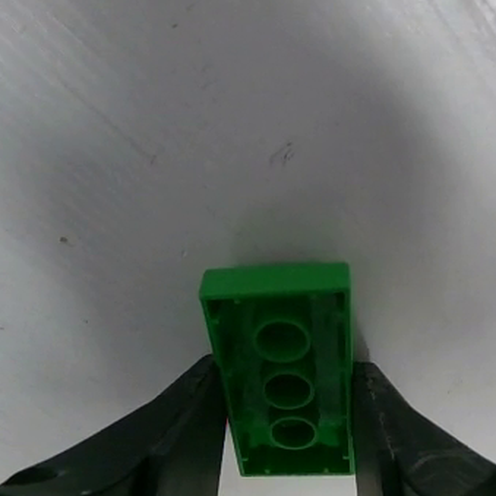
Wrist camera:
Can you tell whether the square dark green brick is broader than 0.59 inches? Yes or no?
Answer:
Yes.
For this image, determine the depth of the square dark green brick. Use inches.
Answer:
4.9
